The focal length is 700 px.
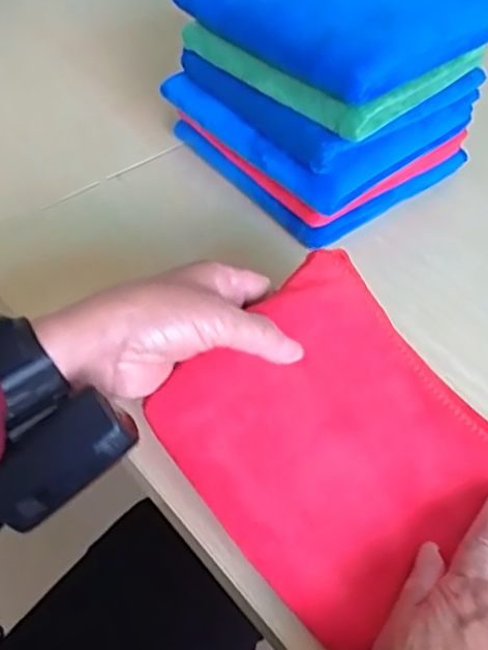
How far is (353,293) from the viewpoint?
39.1cm

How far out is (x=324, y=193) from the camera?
465mm

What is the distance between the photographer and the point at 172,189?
102.5cm

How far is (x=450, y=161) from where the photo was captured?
56.4 cm

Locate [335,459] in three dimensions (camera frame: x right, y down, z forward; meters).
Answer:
(0.048, 0.070, 0.364)

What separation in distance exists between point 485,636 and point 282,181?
1.010 ft

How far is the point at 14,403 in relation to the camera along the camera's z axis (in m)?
0.310

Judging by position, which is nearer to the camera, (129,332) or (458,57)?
(129,332)

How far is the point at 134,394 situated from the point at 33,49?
1414 mm

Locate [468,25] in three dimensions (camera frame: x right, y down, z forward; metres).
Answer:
(0.152, -0.203, 0.469)

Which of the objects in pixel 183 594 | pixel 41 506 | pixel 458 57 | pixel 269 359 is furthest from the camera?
pixel 183 594

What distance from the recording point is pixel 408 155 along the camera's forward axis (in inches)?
19.75

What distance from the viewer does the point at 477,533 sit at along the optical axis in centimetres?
34.1

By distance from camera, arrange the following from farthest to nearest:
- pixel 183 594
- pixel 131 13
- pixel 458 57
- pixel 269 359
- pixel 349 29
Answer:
pixel 131 13 → pixel 183 594 → pixel 458 57 → pixel 349 29 → pixel 269 359

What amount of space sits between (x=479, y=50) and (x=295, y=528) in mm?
369

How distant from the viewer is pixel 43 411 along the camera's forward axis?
0.308 meters

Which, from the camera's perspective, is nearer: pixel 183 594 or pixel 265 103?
pixel 265 103

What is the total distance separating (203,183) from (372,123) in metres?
0.594

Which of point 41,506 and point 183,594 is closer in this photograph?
point 41,506

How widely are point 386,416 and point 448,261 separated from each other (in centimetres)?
19.1

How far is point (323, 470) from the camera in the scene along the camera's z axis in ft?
1.177

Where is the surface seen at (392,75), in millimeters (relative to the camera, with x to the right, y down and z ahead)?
(92, -155, 431)
